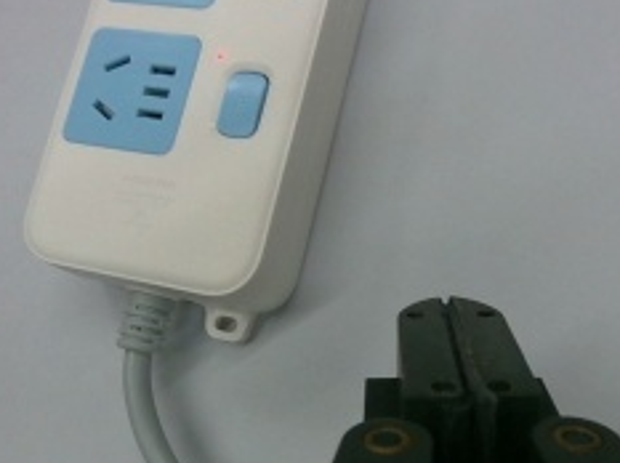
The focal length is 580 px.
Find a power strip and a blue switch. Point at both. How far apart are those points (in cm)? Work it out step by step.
Power strip: pixel (176, 184), depth: about 14.7 cm
Blue switch: pixel (248, 86), depth: about 14.8 cm
Difference across the image: about 3.1 cm
Depth difference = 14.8 - 14.7 = 0.1 cm
Straight-line distance = sqrt(difference across the image^2 + depth difference^2) = sqrt(3.1^2 + 0.1^2) = 3.1 cm
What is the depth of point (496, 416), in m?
0.078
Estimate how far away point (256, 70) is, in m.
0.149
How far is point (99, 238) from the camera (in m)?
0.148
